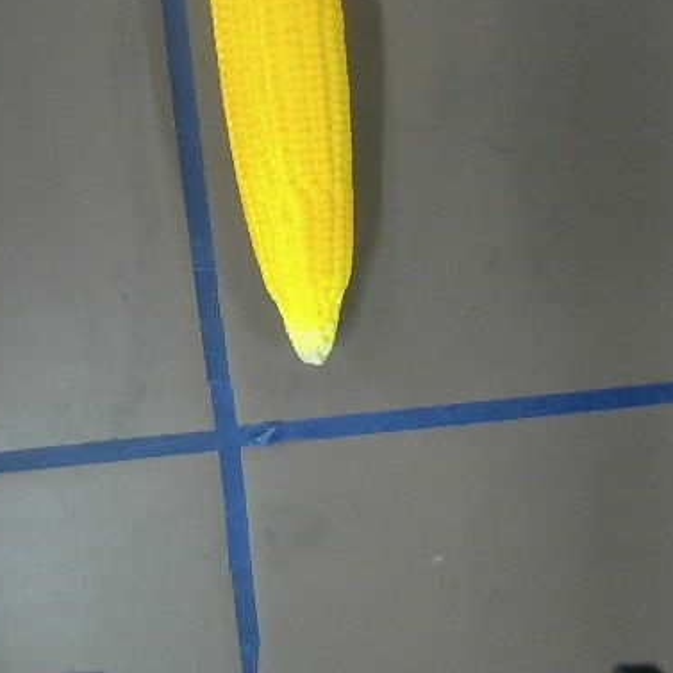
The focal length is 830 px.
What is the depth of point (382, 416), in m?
0.373
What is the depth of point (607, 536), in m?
0.387
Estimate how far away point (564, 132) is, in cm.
34.9
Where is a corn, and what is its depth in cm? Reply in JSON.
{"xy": [279, 22], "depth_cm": 29.6}
